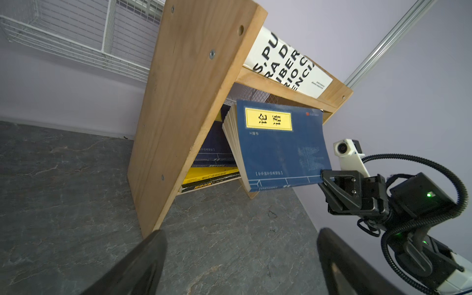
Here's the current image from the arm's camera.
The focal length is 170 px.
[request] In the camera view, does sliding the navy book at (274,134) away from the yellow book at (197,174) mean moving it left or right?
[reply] Right.
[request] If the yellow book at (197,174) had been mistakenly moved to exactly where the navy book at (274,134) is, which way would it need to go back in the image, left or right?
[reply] Left.
